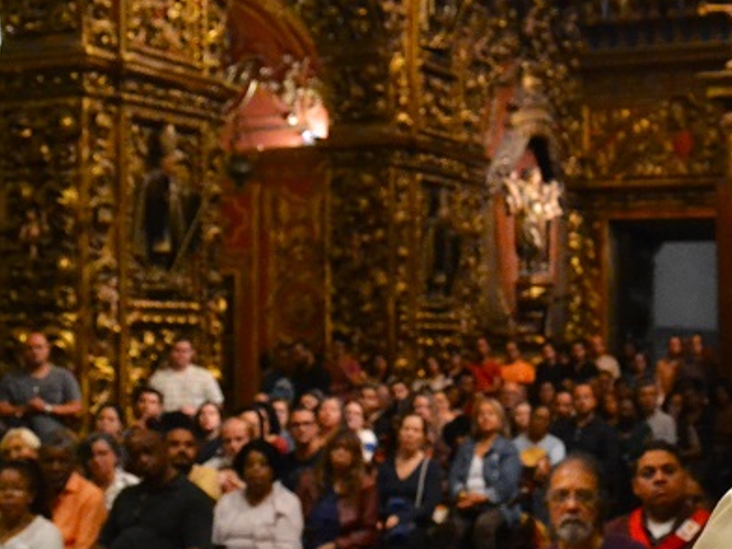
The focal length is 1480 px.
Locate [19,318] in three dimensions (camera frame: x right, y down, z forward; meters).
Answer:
(-2.38, 0.32, 10.89)

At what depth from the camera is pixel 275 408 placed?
1111 centimetres

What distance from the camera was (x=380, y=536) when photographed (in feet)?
28.3

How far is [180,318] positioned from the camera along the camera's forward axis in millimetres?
11316

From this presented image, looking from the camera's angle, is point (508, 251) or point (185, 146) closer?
point (185, 146)

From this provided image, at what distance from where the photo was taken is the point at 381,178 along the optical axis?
1468cm

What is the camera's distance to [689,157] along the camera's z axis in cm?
1829

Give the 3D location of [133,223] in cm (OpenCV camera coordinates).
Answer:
(-163, -36, 1102)

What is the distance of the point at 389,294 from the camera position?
14556mm

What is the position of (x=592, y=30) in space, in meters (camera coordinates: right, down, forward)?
(2.89, -3.12, 18.81)

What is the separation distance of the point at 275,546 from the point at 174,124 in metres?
4.63

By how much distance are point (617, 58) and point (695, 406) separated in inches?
317

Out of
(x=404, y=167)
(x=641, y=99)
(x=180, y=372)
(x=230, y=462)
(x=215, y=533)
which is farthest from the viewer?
(x=641, y=99)

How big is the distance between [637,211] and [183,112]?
8.48 meters

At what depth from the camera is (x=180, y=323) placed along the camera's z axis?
11.3 m

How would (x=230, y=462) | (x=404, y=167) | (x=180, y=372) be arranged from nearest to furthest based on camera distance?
(x=230, y=462), (x=180, y=372), (x=404, y=167)

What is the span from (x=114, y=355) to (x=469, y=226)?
5801 millimetres

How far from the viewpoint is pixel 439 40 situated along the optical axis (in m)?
15.3

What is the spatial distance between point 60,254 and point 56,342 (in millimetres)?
613

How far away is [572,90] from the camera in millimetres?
18640

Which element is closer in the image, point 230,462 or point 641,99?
point 230,462

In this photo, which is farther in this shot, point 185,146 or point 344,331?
point 344,331

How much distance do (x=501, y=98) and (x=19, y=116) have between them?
761cm
